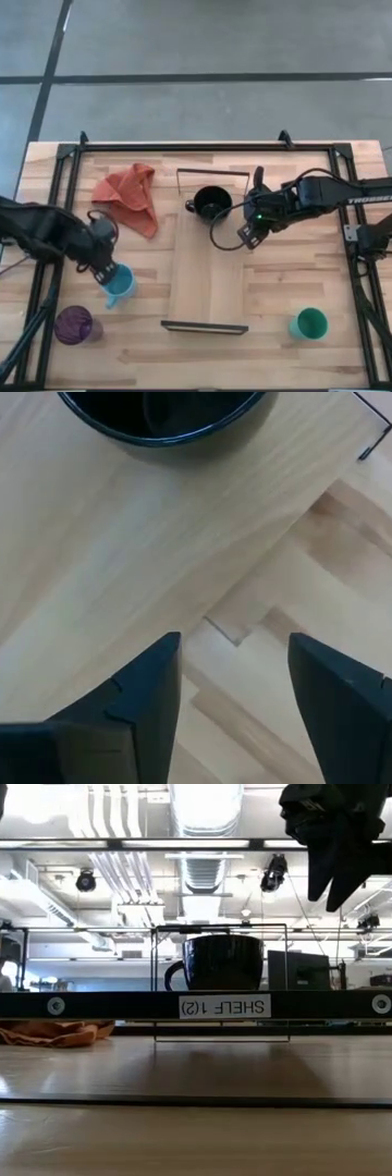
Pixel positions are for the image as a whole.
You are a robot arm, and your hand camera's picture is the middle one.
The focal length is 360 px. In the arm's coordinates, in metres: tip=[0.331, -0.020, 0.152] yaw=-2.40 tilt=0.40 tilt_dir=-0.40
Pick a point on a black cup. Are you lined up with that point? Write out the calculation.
Black cup: at (174, 411)
Going straight down, the gripper lands at: (262, 612)
Error right in the image ≈ -0.054 m
Error up in the image ≈ 0.132 m
Image right, in the arm's axes = (cos(yaw), sin(yaw)) = (cos(-2.40), sin(-2.40)) = (-0.737, -0.675)
Image up, in the arm's axes = (-sin(yaw), cos(yaw)) = (0.675, -0.737)
Move = error right · image right + error up · image up = -0.054 · (-0.737, -0.675) + 0.132 · (0.675, -0.737) = (0.129, -0.061) m
Target = tip + move = (0.331, -0.020) + (0.129, -0.061) = (0.460, -0.081) m
Length of the move = √(0.129² + (-0.061)²) = 0.143 m
Lined up (within 0.02 m)? 0.143 ≥ 0.02, so no
